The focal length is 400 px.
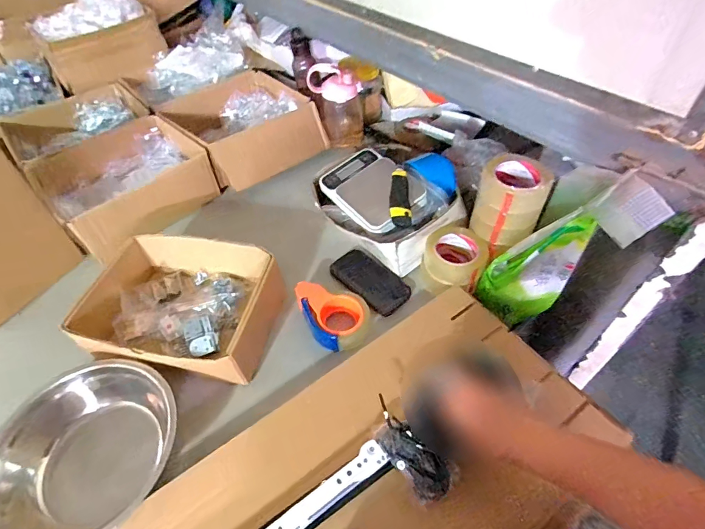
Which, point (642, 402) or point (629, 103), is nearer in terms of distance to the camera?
point (629, 103)

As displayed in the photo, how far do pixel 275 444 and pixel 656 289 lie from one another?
0.628 metres

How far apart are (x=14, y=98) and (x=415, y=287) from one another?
1229 millimetres

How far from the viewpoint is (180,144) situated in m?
1.029

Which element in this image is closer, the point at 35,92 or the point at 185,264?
the point at 185,264

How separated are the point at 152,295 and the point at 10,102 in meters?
0.835

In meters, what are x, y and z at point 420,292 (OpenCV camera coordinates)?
(0.132, 0.054, 0.778)

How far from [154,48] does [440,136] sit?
92.8 centimetres

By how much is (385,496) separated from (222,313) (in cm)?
41.1

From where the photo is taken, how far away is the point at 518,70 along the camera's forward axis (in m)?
0.638

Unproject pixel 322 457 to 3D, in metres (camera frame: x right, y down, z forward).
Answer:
(-0.044, 0.281, 0.581)

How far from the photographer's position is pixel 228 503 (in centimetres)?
53.6

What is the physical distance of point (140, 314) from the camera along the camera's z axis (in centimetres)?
73.0

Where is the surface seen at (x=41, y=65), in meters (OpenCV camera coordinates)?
(-0.960, -0.612, 1.230)

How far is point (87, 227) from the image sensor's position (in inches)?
31.85

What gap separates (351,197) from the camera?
831 millimetres

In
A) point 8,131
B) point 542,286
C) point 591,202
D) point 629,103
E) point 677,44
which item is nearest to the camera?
point 677,44

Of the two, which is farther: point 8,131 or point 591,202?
point 8,131

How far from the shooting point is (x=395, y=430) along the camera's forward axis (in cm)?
52.9

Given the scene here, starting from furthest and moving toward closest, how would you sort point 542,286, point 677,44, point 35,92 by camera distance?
point 35,92
point 542,286
point 677,44

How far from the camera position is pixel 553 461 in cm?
43.6

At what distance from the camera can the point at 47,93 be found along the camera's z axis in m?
1.217

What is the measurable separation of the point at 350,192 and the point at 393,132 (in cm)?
47.8
